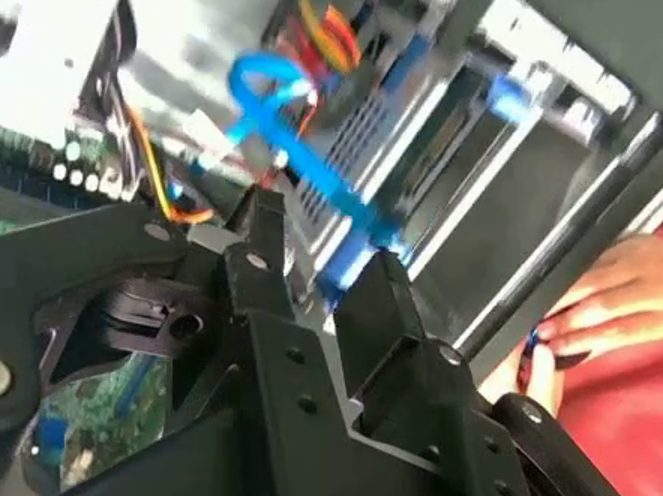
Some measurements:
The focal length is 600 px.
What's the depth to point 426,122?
roughly 23.8 centimeters

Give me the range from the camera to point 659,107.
roughly 23.4 centimeters

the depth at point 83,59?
roughly 16.4 centimeters

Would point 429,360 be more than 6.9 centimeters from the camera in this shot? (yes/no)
yes

